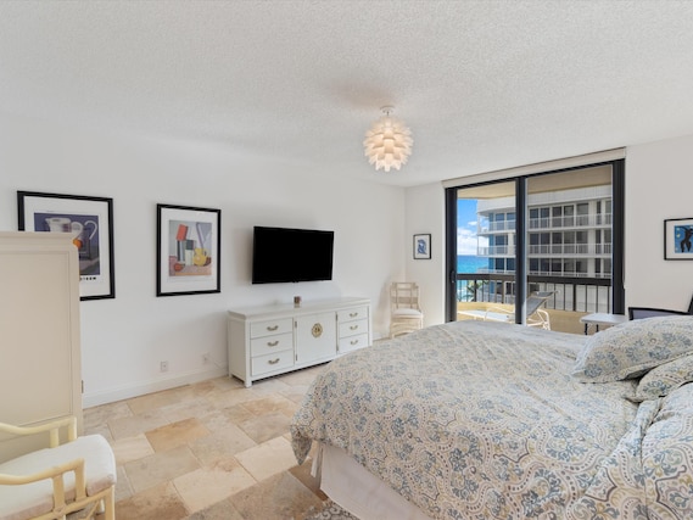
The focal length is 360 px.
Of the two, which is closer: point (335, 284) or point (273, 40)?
point (273, 40)

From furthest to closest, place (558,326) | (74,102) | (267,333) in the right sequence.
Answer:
(558,326) > (267,333) > (74,102)

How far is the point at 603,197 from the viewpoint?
401 centimetres

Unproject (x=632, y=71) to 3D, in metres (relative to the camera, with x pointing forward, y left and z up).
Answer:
(2.12, -1.69, 1.12)

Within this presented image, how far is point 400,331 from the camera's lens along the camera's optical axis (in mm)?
5280

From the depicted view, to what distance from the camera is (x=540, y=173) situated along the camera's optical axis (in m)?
4.36

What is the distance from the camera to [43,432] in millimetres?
1869

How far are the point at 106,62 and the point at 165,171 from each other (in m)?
1.56

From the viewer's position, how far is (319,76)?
221cm

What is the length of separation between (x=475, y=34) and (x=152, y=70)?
1814 mm

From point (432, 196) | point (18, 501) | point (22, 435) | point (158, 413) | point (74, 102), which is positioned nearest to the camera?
point (18, 501)

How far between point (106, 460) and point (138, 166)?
2.64m

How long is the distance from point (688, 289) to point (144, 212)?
5.10 meters

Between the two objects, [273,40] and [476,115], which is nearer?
[273,40]

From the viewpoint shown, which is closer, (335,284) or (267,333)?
(267,333)

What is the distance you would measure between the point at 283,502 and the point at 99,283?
8.03ft

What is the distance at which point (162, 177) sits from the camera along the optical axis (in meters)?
3.53

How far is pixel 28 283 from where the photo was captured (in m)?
1.84

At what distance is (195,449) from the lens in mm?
2485

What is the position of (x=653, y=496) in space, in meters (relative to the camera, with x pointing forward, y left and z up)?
(0.89, -0.77, -0.59)

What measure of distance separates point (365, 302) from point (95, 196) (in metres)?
3.08

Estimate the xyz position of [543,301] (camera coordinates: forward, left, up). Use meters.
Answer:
(4.53, -2.49, -0.52)

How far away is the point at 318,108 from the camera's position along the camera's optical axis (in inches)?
106
